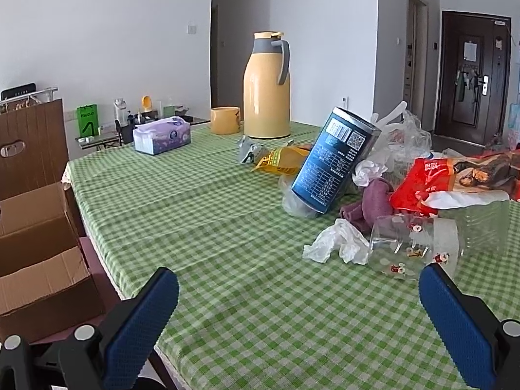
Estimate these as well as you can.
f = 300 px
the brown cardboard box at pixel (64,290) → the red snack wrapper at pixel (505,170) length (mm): 674
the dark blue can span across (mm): 61
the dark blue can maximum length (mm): 136
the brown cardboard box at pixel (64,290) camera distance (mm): 379
